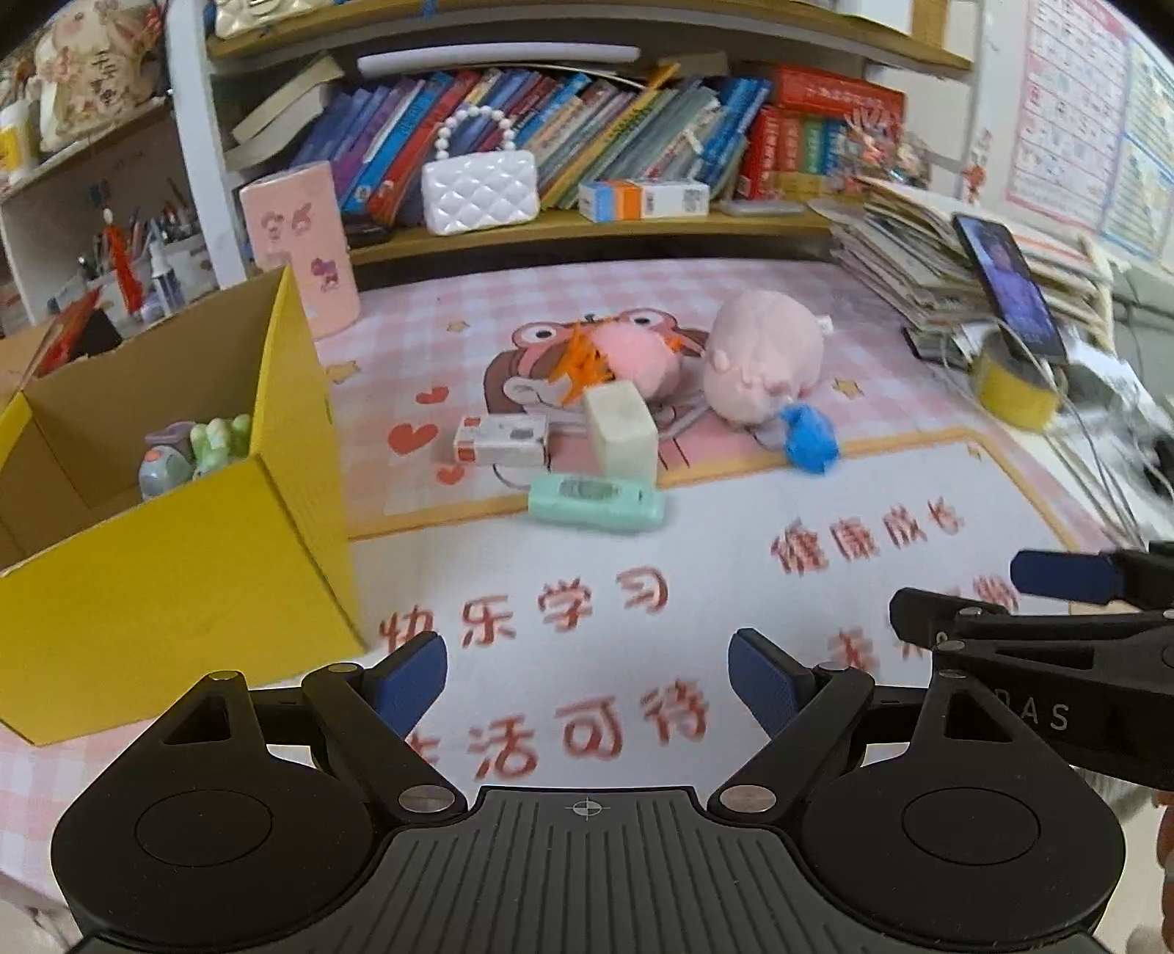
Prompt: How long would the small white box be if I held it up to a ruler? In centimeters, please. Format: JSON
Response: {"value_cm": 5.4}

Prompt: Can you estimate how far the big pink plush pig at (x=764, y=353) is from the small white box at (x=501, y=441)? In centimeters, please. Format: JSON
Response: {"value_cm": 16.0}

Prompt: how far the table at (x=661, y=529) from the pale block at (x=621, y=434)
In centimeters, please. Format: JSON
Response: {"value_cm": 5.2}

